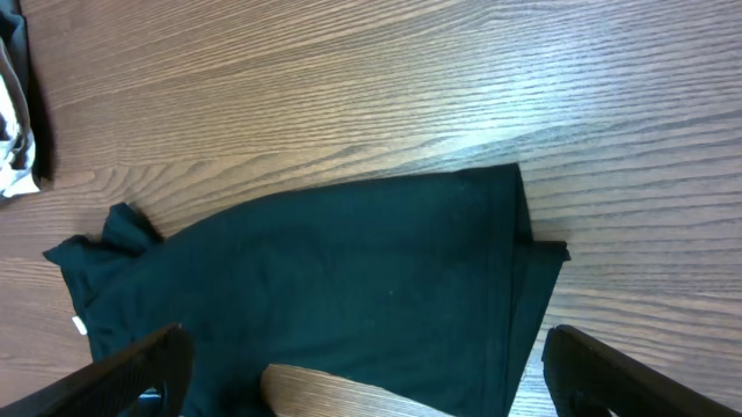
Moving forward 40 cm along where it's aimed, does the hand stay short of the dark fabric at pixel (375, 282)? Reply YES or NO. NO
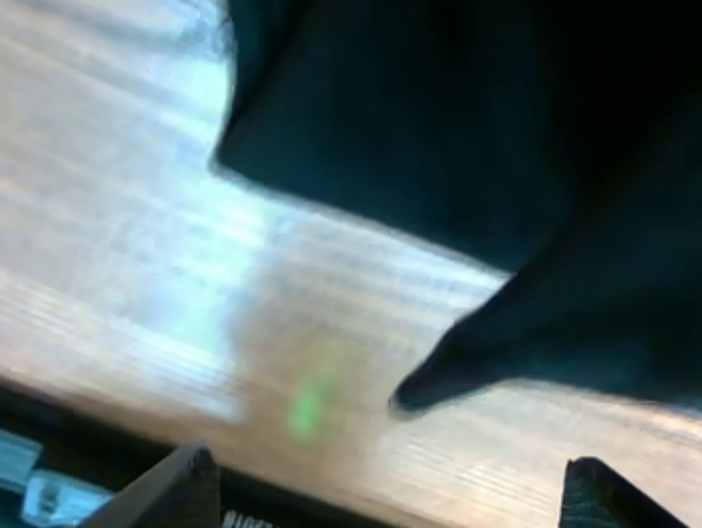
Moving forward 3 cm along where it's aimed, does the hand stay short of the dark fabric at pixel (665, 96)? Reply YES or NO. YES
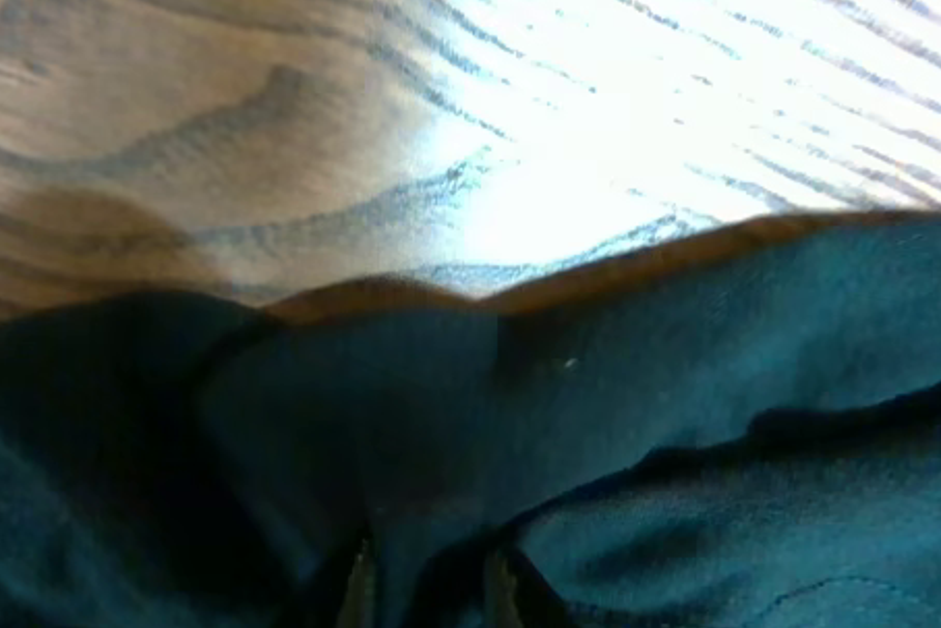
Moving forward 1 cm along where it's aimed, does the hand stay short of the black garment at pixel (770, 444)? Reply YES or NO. YES
